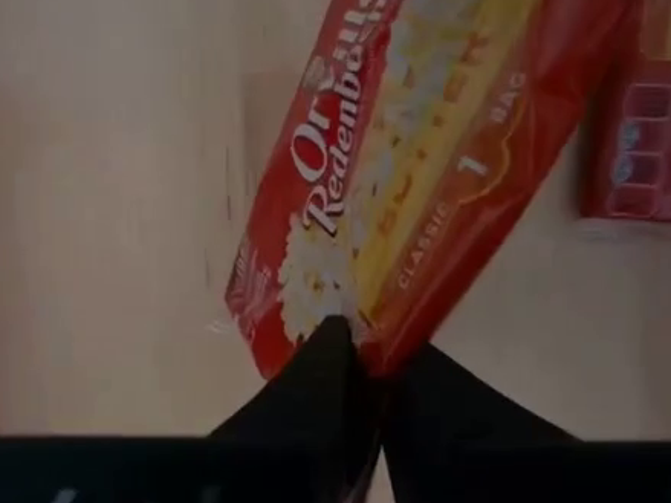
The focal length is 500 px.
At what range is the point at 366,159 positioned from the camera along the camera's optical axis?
10.9cm

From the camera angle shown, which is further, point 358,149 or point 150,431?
point 150,431

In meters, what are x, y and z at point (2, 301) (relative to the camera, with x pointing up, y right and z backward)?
(-0.019, -0.123, -0.177)

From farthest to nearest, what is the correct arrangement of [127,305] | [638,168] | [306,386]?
[127,305]
[638,168]
[306,386]

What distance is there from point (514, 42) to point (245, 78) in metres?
0.11

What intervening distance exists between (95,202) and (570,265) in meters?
0.16

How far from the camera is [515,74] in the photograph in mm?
76

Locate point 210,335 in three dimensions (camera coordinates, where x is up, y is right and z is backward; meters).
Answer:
(-0.030, -0.044, -0.173)

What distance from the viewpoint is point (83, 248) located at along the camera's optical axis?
174mm

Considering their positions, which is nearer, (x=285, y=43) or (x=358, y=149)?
(x=358, y=149)

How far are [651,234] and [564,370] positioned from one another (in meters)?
0.05

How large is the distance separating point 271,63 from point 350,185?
0.08 metres

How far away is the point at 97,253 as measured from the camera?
17.4 cm

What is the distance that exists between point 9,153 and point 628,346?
224 mm

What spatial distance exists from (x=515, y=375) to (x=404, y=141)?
0.345ft

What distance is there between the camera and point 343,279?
0.11m

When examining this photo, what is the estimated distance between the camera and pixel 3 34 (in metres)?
0.17

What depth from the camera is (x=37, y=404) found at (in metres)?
0.18

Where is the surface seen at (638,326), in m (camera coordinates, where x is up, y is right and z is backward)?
(-0.025, 0.099, -0.164)

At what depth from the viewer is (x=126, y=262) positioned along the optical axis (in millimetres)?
173

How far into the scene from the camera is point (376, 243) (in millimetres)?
101

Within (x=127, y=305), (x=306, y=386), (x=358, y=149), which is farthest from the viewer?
(x=127, y=305)

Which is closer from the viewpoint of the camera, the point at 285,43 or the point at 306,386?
the point at 306,386
